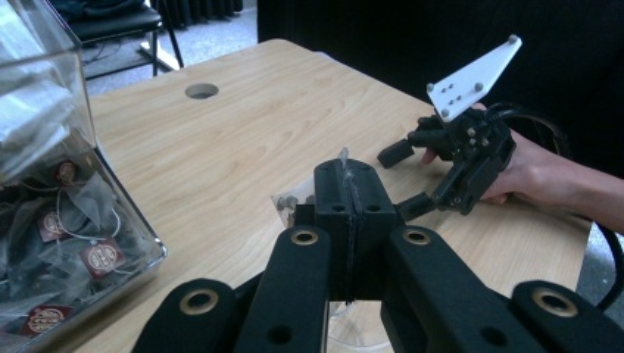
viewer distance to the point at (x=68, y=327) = 20.1 cm
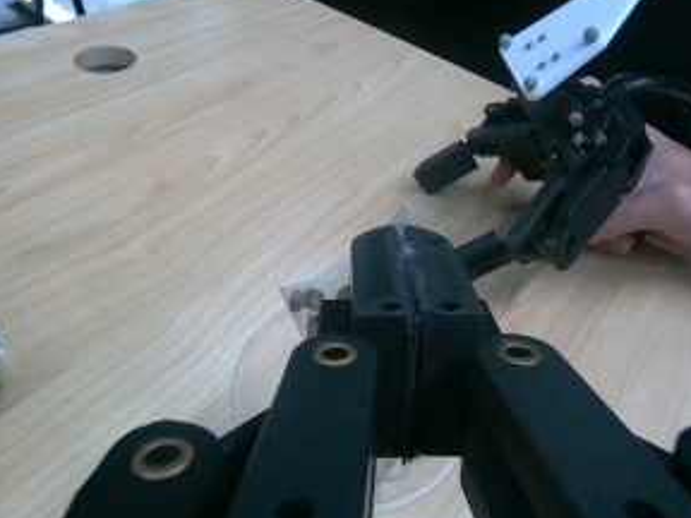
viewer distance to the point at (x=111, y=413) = 23.5 cm
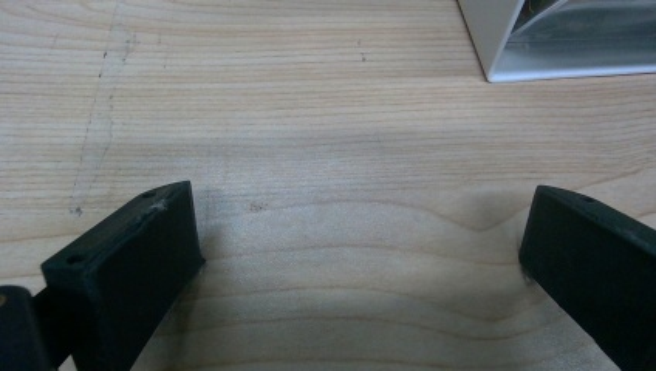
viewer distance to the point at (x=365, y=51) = 12.9 cm
